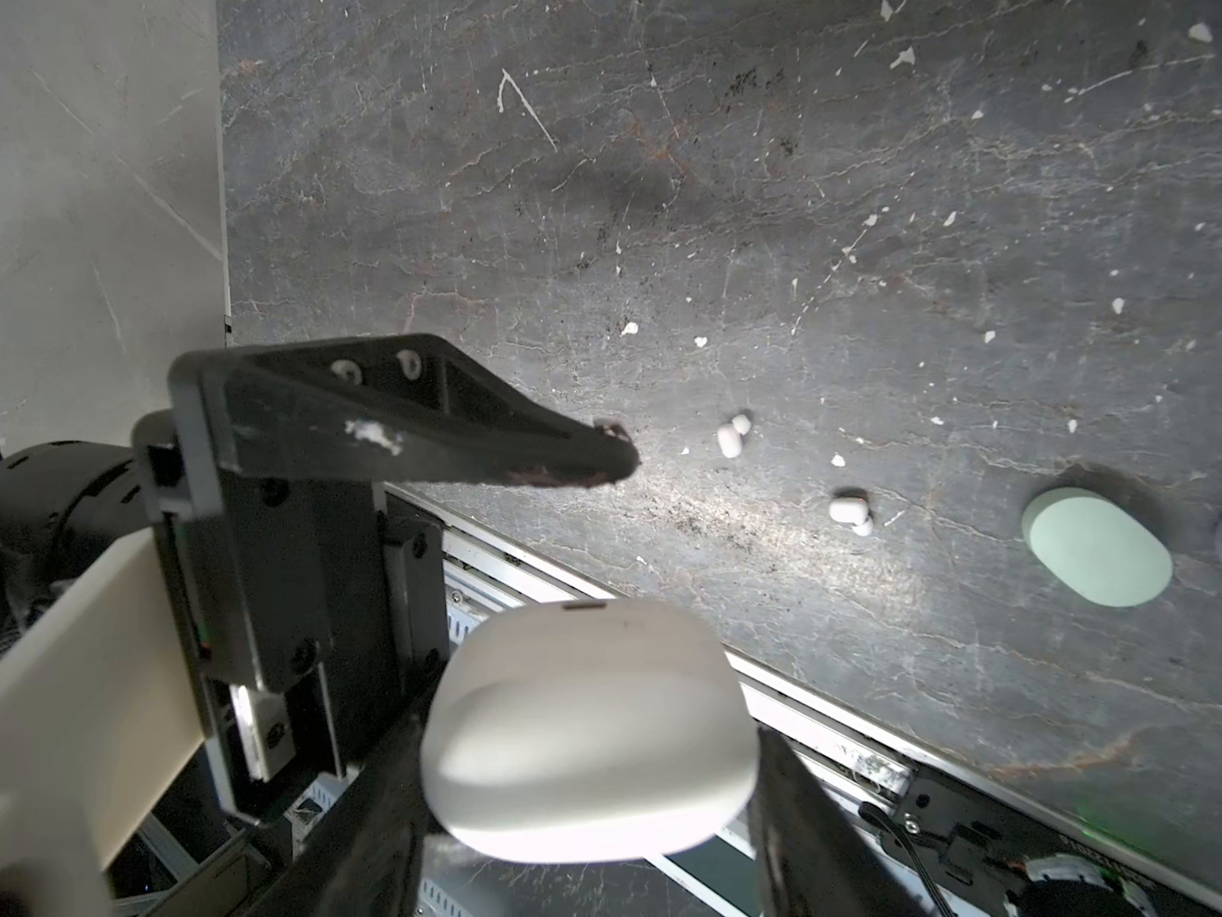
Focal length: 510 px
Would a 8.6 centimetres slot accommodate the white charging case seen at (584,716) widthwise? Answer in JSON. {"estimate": true}
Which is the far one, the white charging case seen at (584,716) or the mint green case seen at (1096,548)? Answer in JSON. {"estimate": "mint green case"}
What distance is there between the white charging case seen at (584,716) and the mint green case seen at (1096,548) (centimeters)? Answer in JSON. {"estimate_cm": 30.3}
